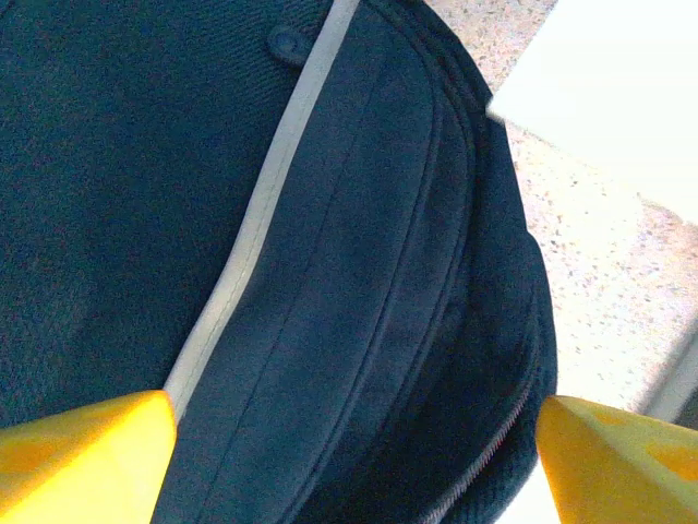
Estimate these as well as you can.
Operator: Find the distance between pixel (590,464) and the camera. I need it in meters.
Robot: Roughly 0.074 meters.
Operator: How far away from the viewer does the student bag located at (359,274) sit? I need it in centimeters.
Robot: Roughly 15.4 centimeters.
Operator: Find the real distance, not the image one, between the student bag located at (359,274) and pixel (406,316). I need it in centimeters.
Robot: Roughly 2.5 centimeters.
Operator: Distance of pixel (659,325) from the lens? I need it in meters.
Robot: Roughly 0.274 meters.
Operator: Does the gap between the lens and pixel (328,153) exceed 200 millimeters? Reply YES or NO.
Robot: NO.
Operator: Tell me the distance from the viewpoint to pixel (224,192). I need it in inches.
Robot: Roughly 5.8 inches.
